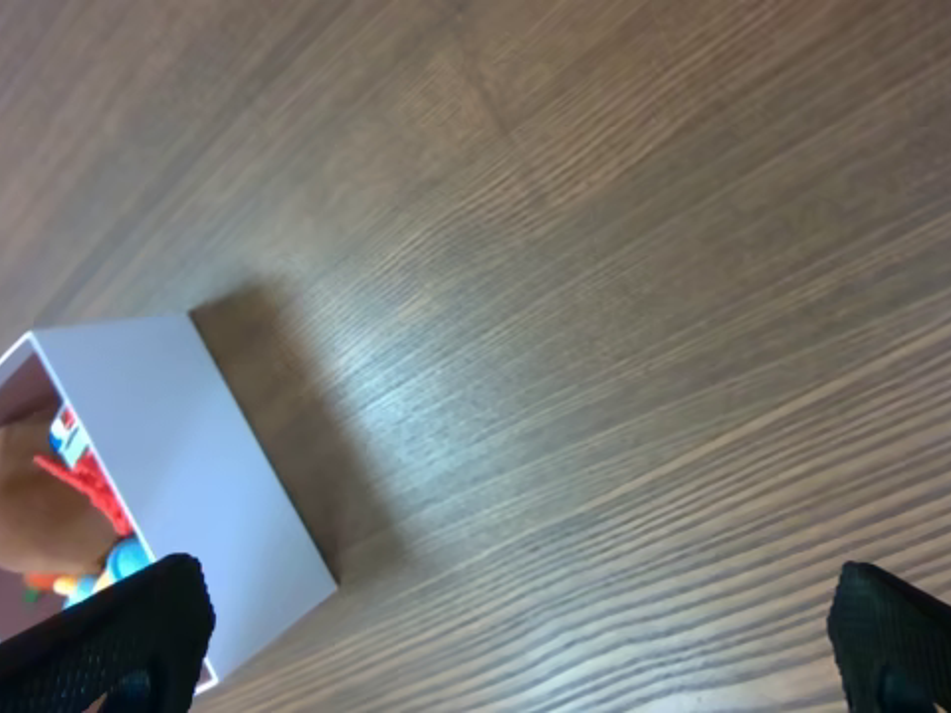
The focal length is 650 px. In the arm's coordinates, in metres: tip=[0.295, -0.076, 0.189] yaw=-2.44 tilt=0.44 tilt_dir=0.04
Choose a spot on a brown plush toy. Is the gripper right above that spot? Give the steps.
Brown plush toy: pixel (34, 527)
Going straight down, the gripper lands at: (681, 364)
Error right in the picture ~ -0.339 m
Error up in the picture ~ -0.105 m
Picture right, in the arm's axes = (cos(yaw), sin(yaw)) = (cos(-2.44), sin(-2.44)) = (-0.764, -0.645)
Picture up, in the arm's axes = (-sin(yaw), cos(yaw)) = (0.645, -0.764)
Move = error right * picture right + error up * picture up = -0.339 * (-0.764, -0.645) + (-0.105) * (0.645, -0.764) = (0.191, 0.299) m
New position = tip + move = (0.295, -0.076) + (0.191, 0.299) = (0.486, 0.223) m
Distance to move = sqrt(0.191**2 + 0.299**2) = 0.355 m
Lined up (within 0.02 m)? 0.355 >= 0.02, so no
